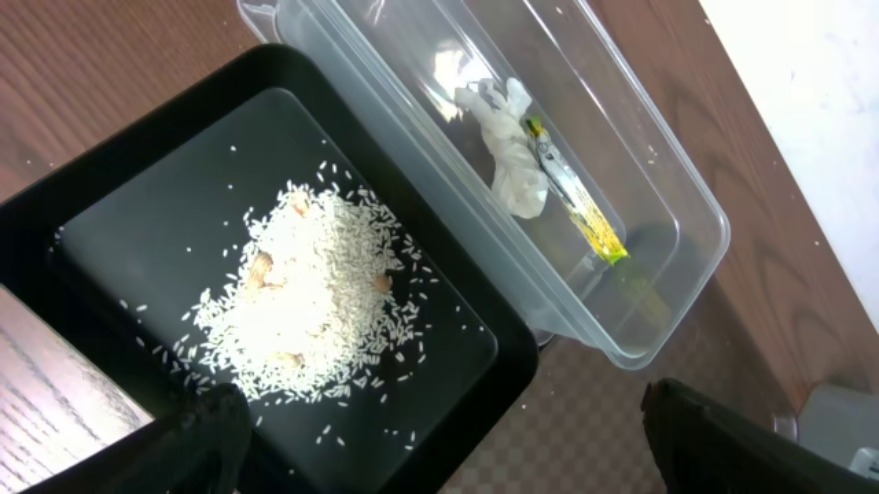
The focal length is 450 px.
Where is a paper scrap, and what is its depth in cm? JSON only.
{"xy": [501, 137], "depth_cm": 31.6}
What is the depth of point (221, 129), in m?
0.275
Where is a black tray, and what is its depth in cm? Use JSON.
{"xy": [125, 206], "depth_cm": 25.3}
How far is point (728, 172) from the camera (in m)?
0.459
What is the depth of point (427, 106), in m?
0.329
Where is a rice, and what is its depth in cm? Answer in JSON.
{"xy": [309, 309], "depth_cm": 28.8}
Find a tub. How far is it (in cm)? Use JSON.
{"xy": [687, 206], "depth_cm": 30.5}
